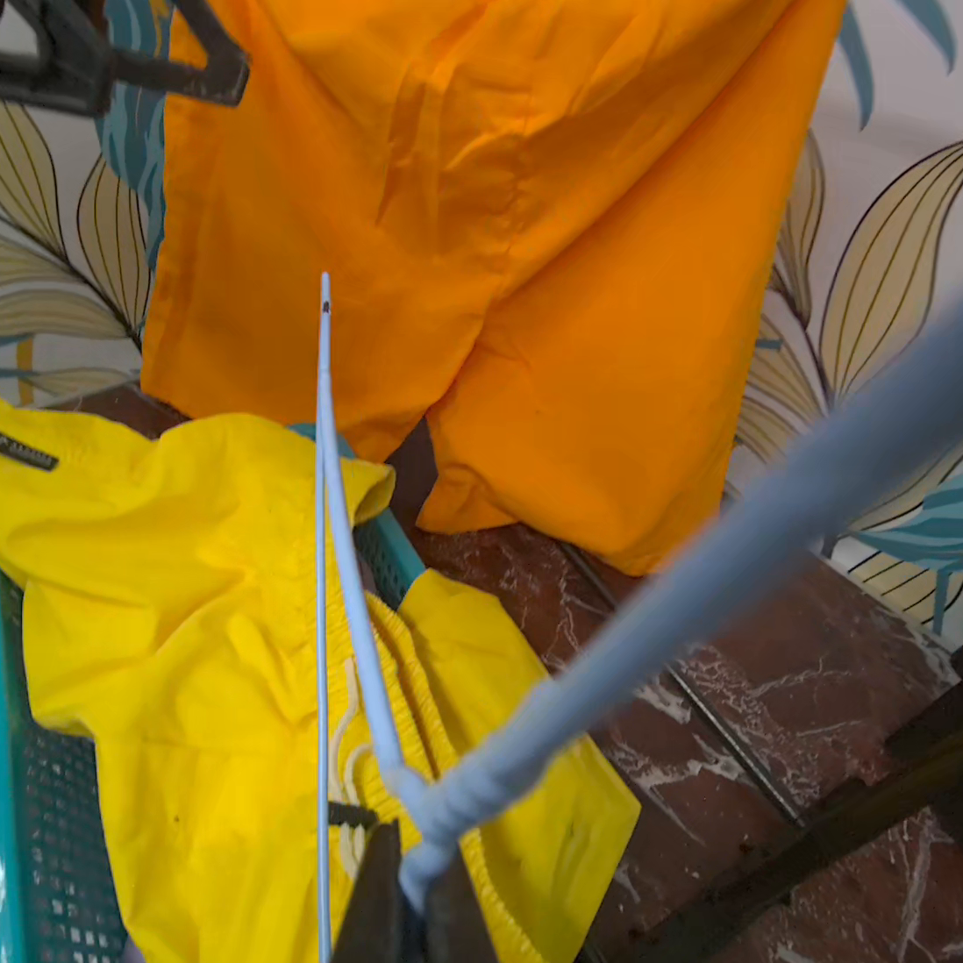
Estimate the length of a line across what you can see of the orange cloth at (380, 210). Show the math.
Real size ≈ 47.5 cm
Endpoints: (165, 165), (762, 291)
Size in pixels = √((762 − 165)² + (291 − 165)²) = 610 px
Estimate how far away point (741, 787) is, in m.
0.44
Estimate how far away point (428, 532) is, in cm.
57.2
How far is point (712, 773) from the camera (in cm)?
44.4
